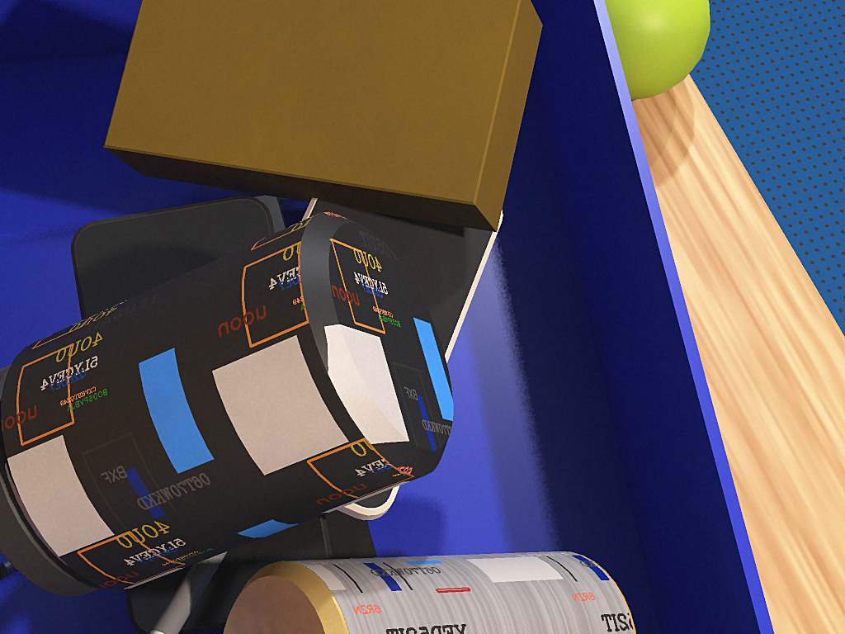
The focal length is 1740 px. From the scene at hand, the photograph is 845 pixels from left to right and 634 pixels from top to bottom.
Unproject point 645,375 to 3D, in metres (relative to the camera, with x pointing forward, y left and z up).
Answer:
(0.658, -0.084, -0.022)

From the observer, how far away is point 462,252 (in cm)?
65.1

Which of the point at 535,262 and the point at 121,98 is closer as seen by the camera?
the point at 121,98

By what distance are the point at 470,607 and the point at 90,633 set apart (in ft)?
0.643

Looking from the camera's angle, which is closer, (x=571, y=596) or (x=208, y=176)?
(x=571, y=596)

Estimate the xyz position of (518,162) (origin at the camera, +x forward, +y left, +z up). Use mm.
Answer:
(791, -44, 70)

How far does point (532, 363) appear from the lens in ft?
2.403

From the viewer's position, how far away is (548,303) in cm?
75.0

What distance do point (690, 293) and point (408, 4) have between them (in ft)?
0.692

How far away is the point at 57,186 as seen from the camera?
0.768 meters

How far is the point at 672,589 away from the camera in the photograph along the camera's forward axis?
25.38 inches

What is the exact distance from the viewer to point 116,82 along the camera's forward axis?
80.2 cm

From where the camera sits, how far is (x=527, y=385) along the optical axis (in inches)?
28.59

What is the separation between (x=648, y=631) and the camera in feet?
2.195

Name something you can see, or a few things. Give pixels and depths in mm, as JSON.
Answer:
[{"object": "jar", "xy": [219, 409], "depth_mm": 497}]

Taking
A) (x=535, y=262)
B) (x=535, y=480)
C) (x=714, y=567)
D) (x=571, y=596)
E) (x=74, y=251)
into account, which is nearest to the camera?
(x=571, y=596)

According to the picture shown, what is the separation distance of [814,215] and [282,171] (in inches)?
56.43

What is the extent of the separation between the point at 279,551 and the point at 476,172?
0.151 m
